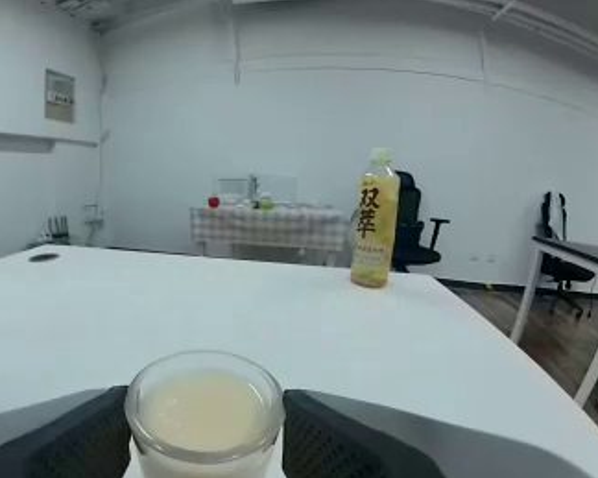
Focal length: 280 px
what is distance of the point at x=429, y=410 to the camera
214 mm.
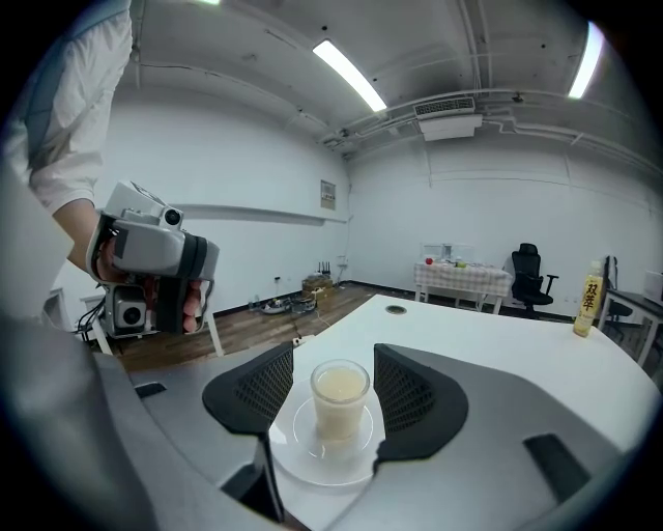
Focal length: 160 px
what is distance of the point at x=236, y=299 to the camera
1937 mm.
